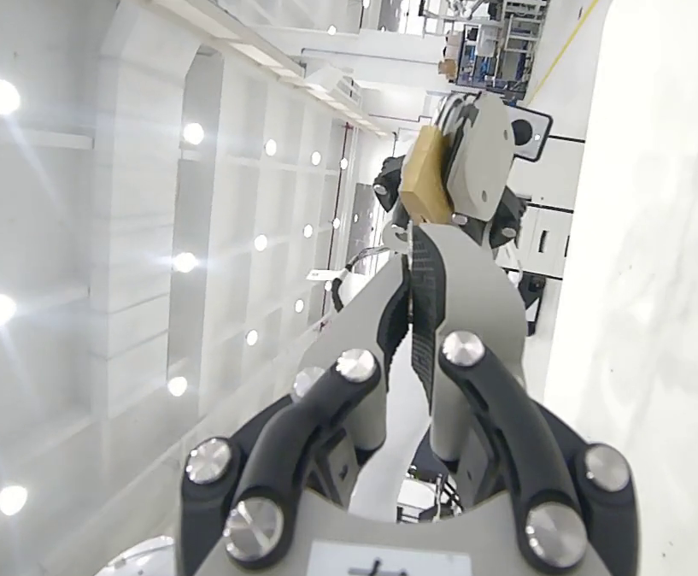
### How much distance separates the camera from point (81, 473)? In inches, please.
178.8 in

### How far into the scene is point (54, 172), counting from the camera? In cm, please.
370.5 cm

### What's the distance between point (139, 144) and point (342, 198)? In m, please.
4.177 m

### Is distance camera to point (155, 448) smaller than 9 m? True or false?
True

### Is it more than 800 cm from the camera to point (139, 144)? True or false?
False

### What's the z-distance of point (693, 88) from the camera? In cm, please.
28.3 cm

